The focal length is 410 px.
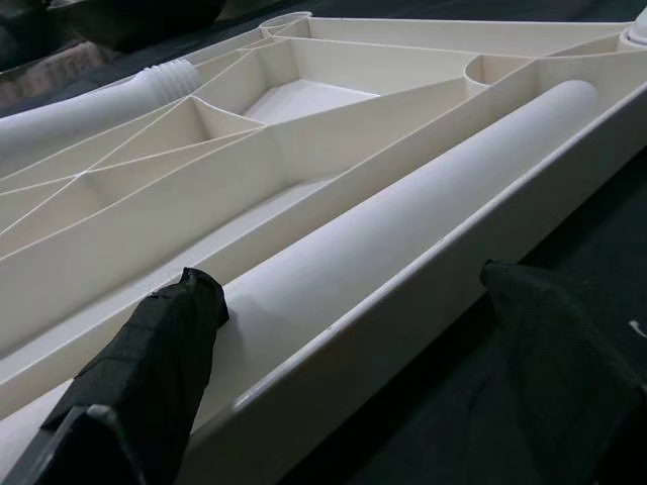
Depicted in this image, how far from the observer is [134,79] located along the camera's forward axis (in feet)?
0.87

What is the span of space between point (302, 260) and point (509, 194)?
2.21 inches

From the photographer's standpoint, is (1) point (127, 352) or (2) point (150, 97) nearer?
(1) point (127, 352)

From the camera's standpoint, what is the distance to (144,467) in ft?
0.21

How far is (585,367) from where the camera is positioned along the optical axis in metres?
0.06

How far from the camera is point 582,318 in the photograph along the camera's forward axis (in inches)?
2.56

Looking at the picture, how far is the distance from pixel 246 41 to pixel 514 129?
28.1 centimetres

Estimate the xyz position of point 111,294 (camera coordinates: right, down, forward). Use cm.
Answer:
(-8.9, 2.2, 17.1)

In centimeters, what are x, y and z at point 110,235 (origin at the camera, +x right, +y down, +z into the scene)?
(-8.6, -0.2, 16.6)

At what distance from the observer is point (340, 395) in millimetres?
95

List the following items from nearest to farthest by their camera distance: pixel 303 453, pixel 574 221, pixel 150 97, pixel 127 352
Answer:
pixel 127 352 < pixel 303 453 < pixel 574 221 < pixel 150 97

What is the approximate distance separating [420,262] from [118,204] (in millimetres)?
125

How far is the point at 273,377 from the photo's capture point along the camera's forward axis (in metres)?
0.08

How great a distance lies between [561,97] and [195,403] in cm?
15.6

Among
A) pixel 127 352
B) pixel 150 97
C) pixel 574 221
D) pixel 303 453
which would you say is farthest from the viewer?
pixel 150 97

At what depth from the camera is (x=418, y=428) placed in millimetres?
106

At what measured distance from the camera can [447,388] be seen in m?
0.11

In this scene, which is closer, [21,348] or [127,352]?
[127,352]

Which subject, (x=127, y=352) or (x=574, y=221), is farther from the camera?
(x=574, y=221)

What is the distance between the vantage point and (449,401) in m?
0.11

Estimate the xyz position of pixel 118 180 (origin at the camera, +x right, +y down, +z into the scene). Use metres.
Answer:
(-0.098, -0.029, 0.196)

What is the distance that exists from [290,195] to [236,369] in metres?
0.12
